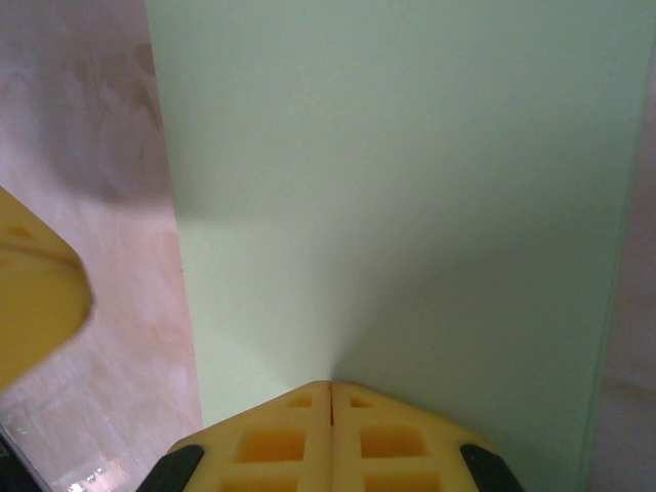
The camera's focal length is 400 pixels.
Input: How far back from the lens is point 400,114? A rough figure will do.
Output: approx. 68 mm
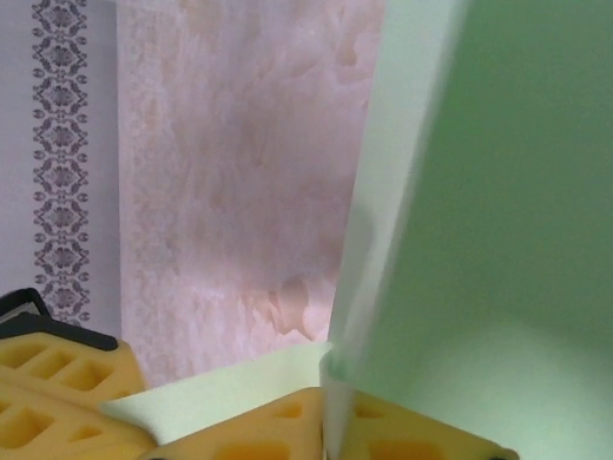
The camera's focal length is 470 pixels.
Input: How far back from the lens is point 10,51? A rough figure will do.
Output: approx. 676 mm
